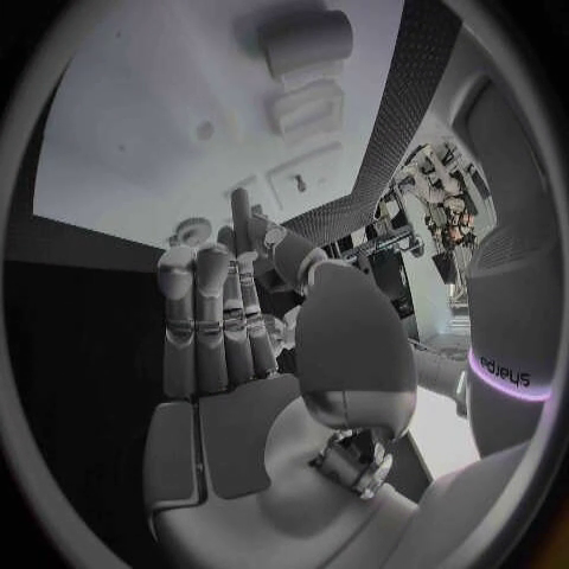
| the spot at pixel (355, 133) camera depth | 0.165 m |
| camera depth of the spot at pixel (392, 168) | 0.271 m |
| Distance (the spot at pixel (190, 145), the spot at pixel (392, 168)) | 0.388 m |
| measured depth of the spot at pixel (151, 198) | 0.144 m |
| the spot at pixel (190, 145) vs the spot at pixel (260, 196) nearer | the spot at pixel (190, 145) |
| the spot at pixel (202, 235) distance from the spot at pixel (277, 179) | 0.143 m |
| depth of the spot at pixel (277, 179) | 0.215 m |
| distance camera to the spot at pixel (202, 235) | 0.244 m |
